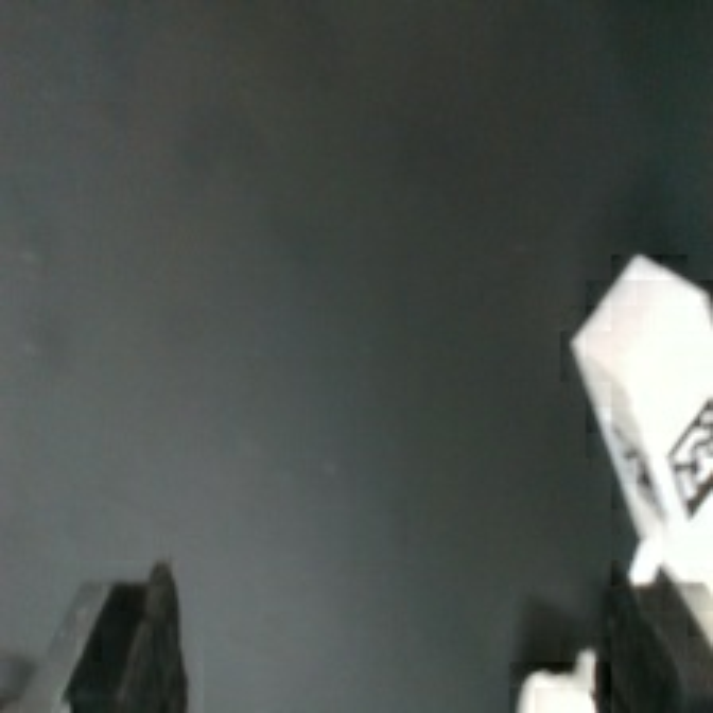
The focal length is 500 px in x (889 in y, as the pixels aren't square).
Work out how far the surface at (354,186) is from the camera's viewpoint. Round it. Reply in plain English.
The surface at (354,186) lies at roughly 6 inches from the camera.
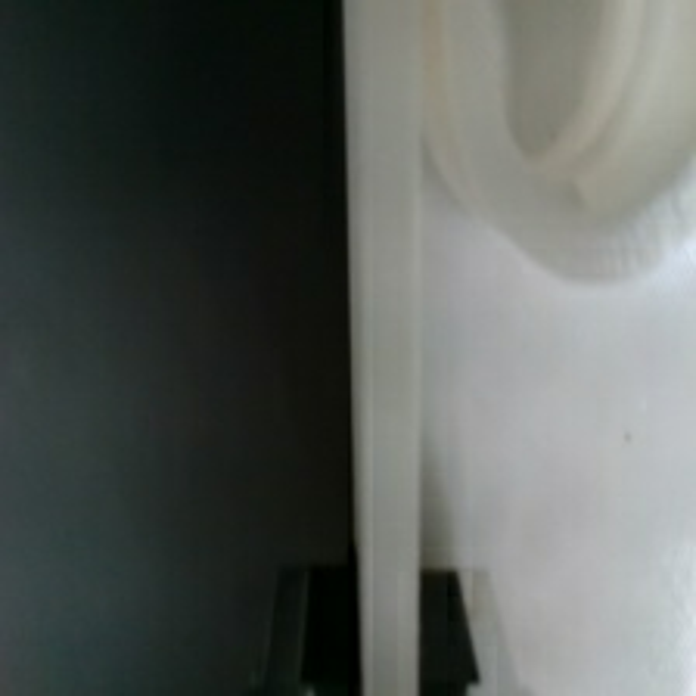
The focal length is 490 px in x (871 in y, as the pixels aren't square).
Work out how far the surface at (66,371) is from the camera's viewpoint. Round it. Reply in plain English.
The surface at (66,371) lies at roughly 4 inches from the camera.
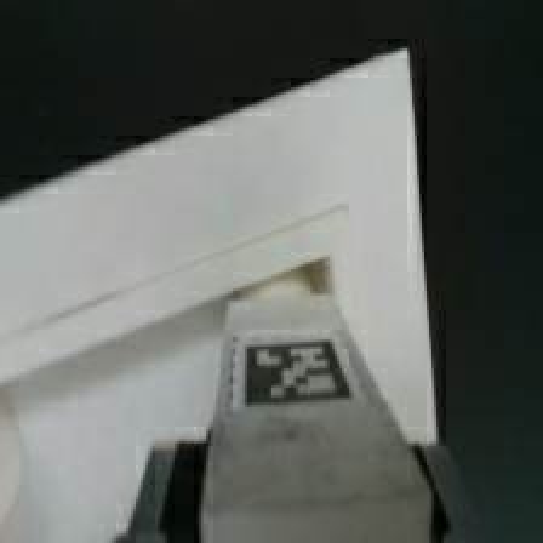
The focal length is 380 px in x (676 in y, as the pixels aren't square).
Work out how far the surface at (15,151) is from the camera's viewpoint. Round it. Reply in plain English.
The surface at (15,151) lies at roughly 5 inches from the camera.
